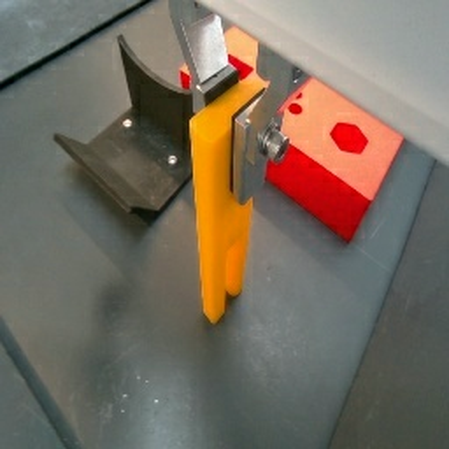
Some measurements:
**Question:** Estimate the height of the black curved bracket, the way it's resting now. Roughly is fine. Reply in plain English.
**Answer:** It stands 59 mm high.

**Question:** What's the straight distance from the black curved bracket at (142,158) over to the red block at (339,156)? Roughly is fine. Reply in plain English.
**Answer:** The distance is about 206 mm.

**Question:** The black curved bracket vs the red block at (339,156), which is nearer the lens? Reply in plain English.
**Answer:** The red block sits closer.

